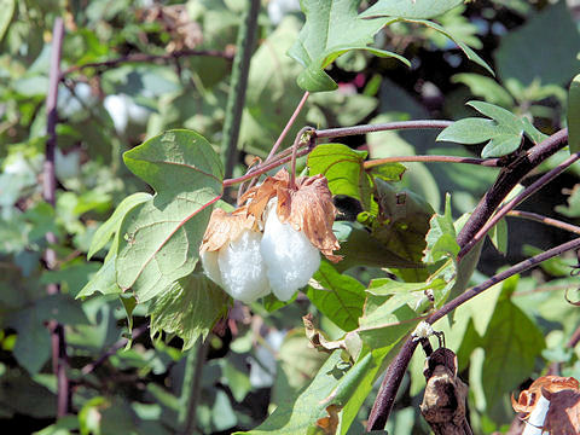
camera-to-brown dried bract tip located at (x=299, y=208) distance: 427 millimeters
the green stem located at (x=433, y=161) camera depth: 446 millimeters
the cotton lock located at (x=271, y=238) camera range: 431 millimeters
